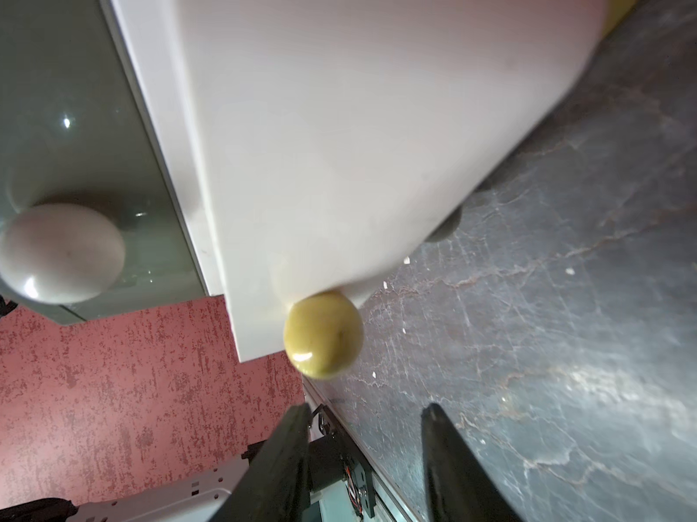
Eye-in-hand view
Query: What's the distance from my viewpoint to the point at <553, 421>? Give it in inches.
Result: 6 in
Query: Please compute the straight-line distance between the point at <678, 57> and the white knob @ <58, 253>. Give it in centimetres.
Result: 19 cm
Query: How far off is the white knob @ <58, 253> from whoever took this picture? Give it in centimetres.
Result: 9 cm
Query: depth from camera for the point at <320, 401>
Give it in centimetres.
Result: 63 cm
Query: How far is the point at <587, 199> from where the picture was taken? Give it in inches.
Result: 4 in
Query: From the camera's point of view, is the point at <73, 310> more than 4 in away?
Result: yes
